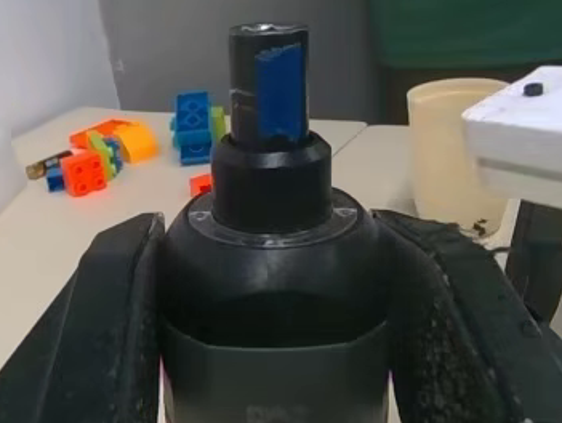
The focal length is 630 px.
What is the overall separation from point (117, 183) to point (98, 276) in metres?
0.494

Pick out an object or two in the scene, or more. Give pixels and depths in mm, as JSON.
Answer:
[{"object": "electric screwdriver", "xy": [276, 318], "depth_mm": 80}]

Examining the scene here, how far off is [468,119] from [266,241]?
0.130 meters

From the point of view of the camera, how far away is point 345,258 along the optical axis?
8.3cm

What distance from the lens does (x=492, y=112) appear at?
193 mm

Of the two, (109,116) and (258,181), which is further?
(109,116)

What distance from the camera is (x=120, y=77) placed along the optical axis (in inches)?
34.81

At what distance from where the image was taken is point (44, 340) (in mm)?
67

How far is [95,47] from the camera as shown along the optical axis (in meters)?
0.843

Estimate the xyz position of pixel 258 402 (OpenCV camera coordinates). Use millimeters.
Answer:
(-3, 25, 84)

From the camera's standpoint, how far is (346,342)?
83 mm

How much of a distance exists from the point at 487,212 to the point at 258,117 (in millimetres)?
342

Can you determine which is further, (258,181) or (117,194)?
(117,194)

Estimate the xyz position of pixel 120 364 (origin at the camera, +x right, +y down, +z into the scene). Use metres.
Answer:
(-0.017, 0.016, 0.065)

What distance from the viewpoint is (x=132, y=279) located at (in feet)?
0.252

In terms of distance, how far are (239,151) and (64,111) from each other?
796 millimetres

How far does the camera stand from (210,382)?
0.085 m

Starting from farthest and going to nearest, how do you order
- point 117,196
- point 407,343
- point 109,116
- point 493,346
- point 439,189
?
point 109,116 → point 117,196 → point 439,189 → point 407,343 → point 493,346
